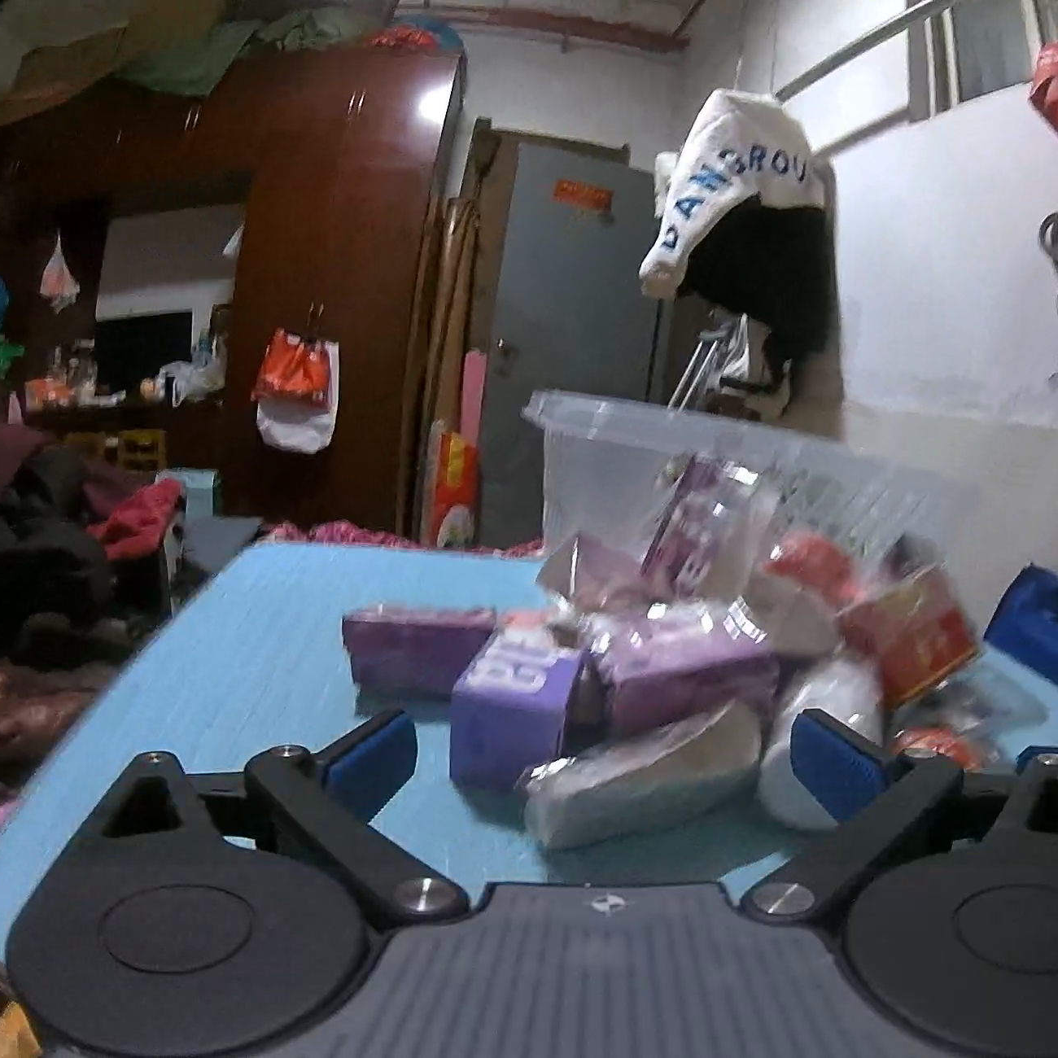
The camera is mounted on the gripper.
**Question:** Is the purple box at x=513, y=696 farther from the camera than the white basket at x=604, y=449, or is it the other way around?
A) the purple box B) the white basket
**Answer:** B) the white basket

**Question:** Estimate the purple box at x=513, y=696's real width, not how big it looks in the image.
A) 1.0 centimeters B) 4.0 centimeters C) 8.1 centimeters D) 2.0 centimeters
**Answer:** B) 4.0 centimeters

